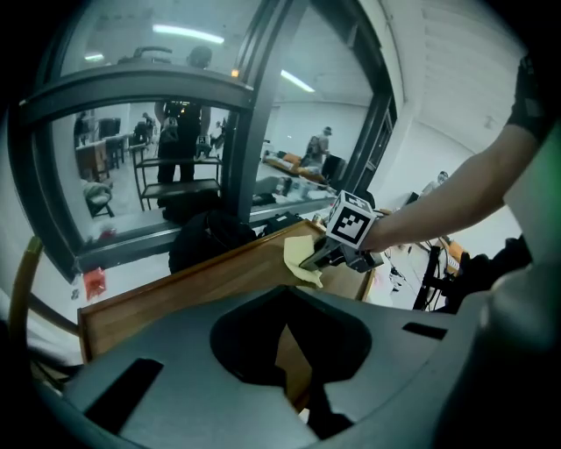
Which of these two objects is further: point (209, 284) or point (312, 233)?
point (312, 233)

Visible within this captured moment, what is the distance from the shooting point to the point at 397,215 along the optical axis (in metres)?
0.184

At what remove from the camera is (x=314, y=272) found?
300 mm

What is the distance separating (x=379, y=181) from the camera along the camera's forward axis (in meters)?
2.161

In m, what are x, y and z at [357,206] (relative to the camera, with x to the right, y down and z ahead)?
(0.123, -0.026, 0.202)

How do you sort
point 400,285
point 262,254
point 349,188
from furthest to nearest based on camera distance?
point 349,188
point 400,285
point 262,254

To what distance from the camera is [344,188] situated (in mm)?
1795

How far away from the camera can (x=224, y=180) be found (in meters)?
0.664

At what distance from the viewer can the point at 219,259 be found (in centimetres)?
25.4

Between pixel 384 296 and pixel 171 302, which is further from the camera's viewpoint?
pixel 384 296

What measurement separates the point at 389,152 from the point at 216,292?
301.5cm

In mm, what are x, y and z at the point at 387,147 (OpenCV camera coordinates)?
(1910, -1375, 1868)

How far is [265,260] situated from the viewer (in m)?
0.302

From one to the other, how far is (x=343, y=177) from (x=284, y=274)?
191.6 cm

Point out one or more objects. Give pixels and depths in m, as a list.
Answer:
- cloth (300, 258): 0.310 m
- shelf (193, 285): 0.200 m

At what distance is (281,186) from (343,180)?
1.052 meters

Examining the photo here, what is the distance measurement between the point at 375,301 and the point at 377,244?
0.880 m

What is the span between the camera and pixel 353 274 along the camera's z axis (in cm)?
33.4
